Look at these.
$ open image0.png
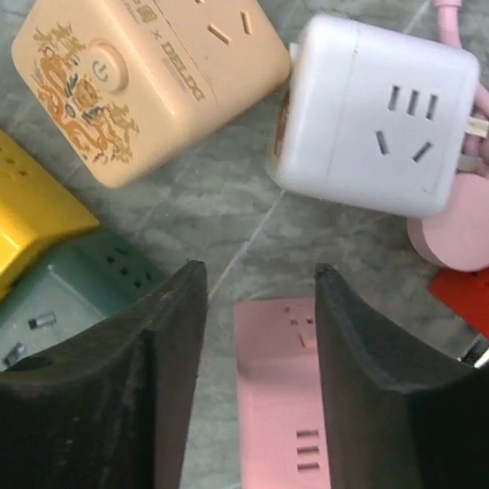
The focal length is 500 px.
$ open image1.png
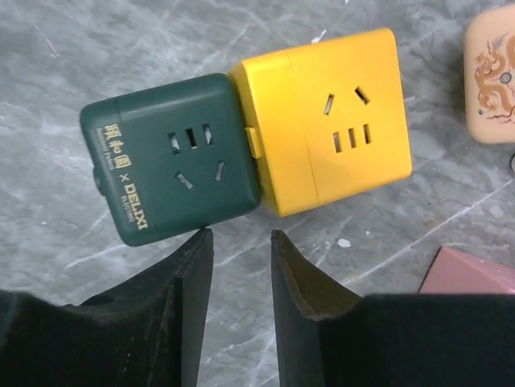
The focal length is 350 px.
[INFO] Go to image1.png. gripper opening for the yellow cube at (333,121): 6 centimeters
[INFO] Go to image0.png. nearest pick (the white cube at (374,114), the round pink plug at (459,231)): The white cube
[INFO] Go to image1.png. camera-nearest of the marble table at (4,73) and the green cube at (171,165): The green cube
